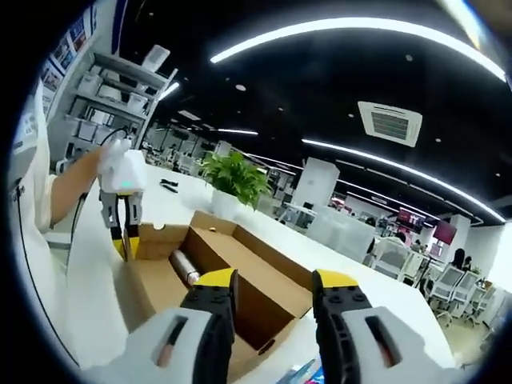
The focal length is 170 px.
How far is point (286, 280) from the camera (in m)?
0.328
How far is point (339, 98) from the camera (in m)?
2.157
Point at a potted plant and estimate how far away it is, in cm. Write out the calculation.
Location: (237, 180)
Opposite edges: (214, 188), (264, 175)
Apparent span = √((264 - 214)² + (188 - 175)²) = 52 px
Actual span ≈ 25.7 cm
Distance = focal length × actual span / apparent span = 170 × 25.7 / 52 = 84.0 cm
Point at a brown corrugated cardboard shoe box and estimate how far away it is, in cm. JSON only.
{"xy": [274, 284], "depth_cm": 27.7}
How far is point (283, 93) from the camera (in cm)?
268.9
